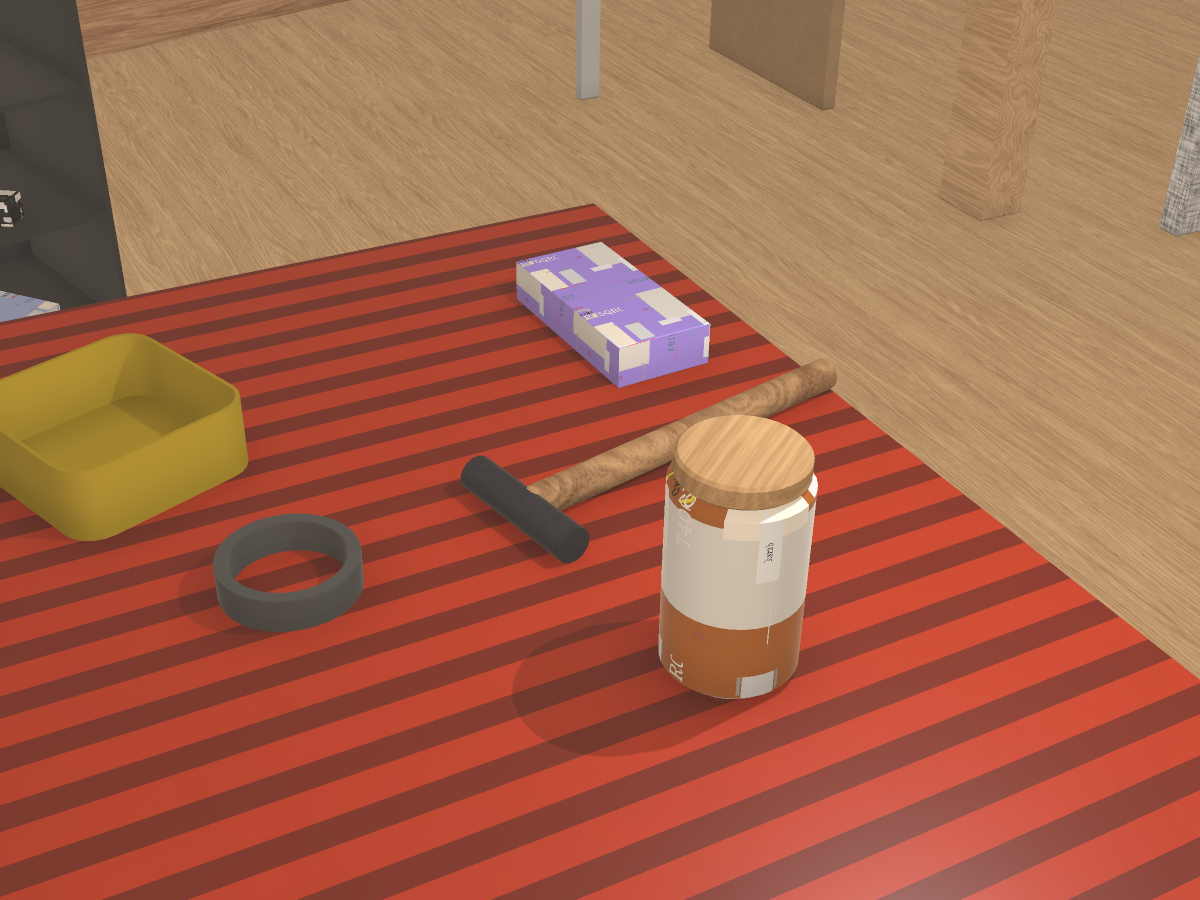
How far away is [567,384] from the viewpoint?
119.3cm

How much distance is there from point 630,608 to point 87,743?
13.09 inches

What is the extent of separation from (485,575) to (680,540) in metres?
0.190

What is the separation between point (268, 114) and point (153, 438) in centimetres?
314.3

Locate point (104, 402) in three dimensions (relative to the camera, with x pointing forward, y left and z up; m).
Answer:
(1.150, 0.377, 0.036)

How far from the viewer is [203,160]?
3.796 meters

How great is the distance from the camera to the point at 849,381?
2.916m

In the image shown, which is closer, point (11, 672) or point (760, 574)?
point (760, 574)

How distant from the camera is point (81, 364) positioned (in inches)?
44.14

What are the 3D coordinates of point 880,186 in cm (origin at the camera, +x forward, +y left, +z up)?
(372.1, -69.0, 64.8)

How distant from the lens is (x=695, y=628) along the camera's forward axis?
86.2cm

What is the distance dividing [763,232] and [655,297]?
2.299 m

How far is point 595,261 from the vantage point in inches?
51.03

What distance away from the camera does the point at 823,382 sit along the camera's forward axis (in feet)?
3.840

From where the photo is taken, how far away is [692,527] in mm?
829

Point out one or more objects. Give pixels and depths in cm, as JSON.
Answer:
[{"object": "hammer", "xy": [621, 464], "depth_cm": 106.0}, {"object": "box", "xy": [612, 314], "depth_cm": 121.5}]

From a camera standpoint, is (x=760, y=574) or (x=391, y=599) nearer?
(x=760, y=574)

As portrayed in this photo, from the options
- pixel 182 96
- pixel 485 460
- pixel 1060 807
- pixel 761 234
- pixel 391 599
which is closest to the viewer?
pixel 1060 807
